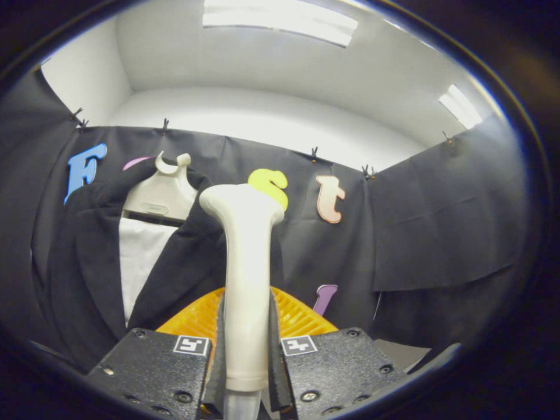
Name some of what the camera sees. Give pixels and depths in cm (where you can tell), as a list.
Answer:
- dark suit jacket (87, 262)
- cream hanger (161, 195)
- cream garment steamer (245, 262): 11.9 cm

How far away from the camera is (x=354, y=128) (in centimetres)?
160.0

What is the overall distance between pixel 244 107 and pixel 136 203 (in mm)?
1572

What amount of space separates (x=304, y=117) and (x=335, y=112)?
41.0 centimetres

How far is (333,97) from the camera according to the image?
158.4 centimetres

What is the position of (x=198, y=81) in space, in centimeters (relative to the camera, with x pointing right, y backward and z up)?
(-76.4, -142.4, 156.7)

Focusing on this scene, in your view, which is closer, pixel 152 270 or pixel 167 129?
pixel 152 270

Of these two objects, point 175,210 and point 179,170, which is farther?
point 179,170

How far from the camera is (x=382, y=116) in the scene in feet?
5.453

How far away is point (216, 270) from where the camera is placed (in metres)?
0.227

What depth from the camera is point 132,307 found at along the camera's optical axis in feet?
0.508

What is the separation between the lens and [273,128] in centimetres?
138.4

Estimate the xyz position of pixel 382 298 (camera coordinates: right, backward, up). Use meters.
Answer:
(0.601, -0.845, -0.543)

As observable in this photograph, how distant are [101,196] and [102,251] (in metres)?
0.095

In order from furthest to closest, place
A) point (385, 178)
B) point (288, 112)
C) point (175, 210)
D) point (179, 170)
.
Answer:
point (288, 112), point (385, 178), point (179, 170), point (175, 210)

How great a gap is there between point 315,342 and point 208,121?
1.628 metres

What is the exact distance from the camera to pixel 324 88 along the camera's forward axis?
150.4 cm

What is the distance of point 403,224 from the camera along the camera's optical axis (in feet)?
2.649
